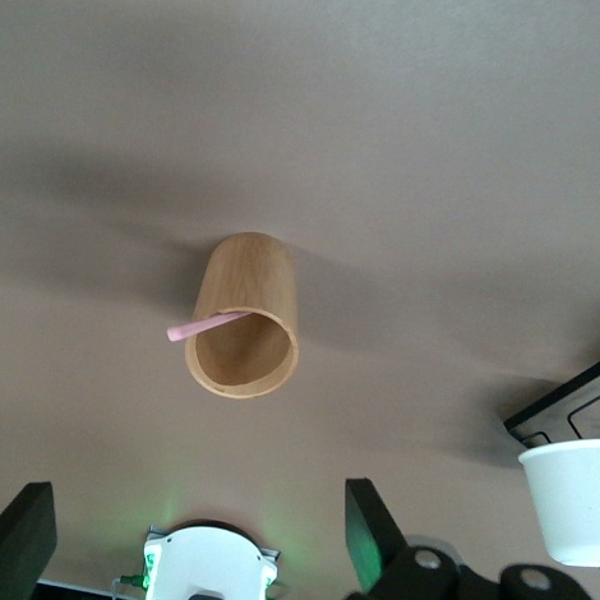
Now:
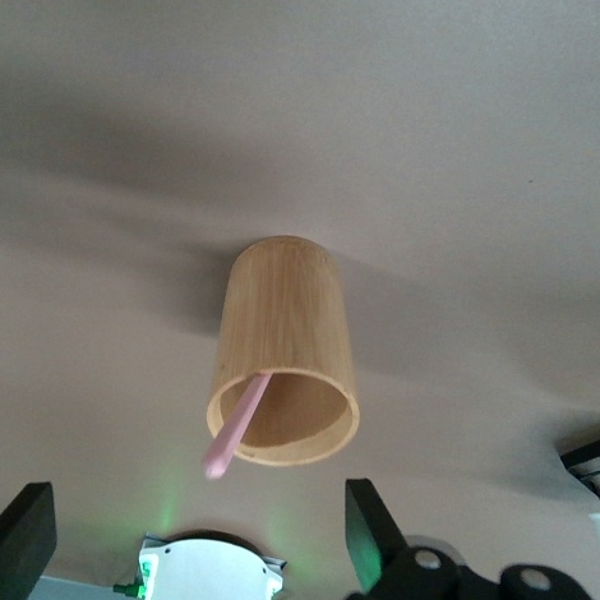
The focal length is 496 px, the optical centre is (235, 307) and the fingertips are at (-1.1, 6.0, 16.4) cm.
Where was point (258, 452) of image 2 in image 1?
[227, 389]
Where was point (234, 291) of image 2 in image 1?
[207, 271]
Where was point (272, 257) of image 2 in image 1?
[236, 245]
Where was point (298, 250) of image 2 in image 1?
[256, 240]
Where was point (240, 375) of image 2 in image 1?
[206, 316]
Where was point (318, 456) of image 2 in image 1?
[272, 388]
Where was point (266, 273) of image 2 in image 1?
[230, 256]
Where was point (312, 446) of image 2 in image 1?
[268, 381]
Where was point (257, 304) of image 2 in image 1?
[222, 274]
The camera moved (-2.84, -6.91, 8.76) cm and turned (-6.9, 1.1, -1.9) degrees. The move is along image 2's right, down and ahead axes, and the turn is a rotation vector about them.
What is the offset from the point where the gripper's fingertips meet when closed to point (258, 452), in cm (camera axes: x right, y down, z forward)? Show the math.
Same point in image 1: (227, 389)
Lens distortion: small
Without the rotation = (227, 389) rotated by (6.9, -1.1, 1.9) degrees = (216, 328)
Shift in y = 328 − 452 = -124 px
Pixels from centre = 328 − 307 = 21 px
Depth = (focal length × move down − pixels from centre × move ahead) / shift = (496 × (-6.91) − 21 × 8.76) / (-124) = (-3427.36 − 183.96) / (-124) = -3611.32 / (-124) = 29.1 cm
Right of the camera = (x − centre x) × depth / focal length = (258 − 235) × 29.1 / 496 = 1.3 cm
Down from the camera = (y − centre y) × depth / focal length = (452 − 307) × 29.1 / 496 = 8.5 cm
From the fingertips = (right, down, depth) − fingertips = (1.3, 8.5, 29.1) − (-1.1, 6.0, 16.4) = (2.4, 2.5, 12.7) cm
Would the fingertips close on that exact spot? no
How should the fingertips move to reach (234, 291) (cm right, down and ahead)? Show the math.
Same point in image 1: (207, 271)
Lens distortion: small
Without the rotation = (207, 271) rotated by (6.9, -1.1, 1.9) degrees = (199, 209)
Shift in y = 209 − 291 = -82 px
Pixels from centre = 209 − 307 = -98 px
Depth = (focal length × move down − pixels from centre × move ahead) / shift = (496 × (-6.91) − (-98) × 8.76) / (-82) = (-3427.36 − (-858.48)) / (-82) = -2568.88 / (-82) = 31.3 cm
Right of the camera = (x − centre x) × depth / focal length = (234 − 235) × 31.3 / 496 = -0.1 cm
Down from the camera = (y − centre y) × depth / focal length = (291 − 307) × 31.3 / 496 = -1.0 cm
From the fingertips = (right, down, depth) − fingertips = (-0.1, -1.0, 31.3) − (-1.1, 6.0, 16.4) = (1.0, -7.0, 14.9) cm
Would the fingertips close on that exact spot? no
